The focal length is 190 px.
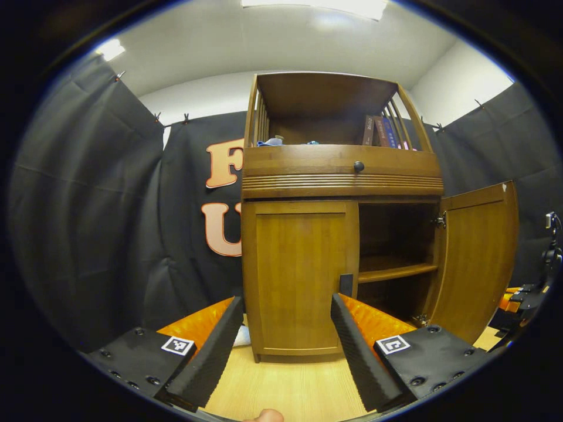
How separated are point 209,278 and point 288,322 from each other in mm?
711

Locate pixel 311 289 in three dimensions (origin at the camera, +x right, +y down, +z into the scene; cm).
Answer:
(7.0, 21.3, 41.0)

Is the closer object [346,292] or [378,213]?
[346,292]

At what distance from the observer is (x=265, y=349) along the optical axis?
40.1cm

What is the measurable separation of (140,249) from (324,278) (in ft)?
2.744

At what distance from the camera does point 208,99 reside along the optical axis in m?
1.397

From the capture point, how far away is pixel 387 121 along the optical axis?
63.8cm

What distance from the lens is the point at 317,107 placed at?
2.509 ft

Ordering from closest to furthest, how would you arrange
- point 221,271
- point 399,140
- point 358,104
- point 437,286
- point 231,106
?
point 437,286 < point 399,140 < point 358,104 < point 221,271 < point 231,106

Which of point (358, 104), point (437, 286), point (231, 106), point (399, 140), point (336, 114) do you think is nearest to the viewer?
point (437, 286)

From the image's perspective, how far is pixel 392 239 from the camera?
28.38 inches

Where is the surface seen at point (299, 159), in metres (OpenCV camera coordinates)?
(0.043, -0.141, 0.437)

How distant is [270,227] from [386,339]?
0.376 m

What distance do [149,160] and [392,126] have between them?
1250 mm

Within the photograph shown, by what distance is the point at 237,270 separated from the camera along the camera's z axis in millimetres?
943

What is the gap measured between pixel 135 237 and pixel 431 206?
3.869 ft

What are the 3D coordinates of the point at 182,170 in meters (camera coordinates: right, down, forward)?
(-0.606, -0.283, 1.006)

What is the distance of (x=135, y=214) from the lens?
2.300 feet

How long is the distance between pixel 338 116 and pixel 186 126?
3.313 feet

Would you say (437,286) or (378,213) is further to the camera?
(378,213)

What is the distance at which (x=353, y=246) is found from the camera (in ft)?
1.354

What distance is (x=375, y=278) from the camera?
40.0 cm

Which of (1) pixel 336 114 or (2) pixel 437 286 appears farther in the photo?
(1) pixel 336 114
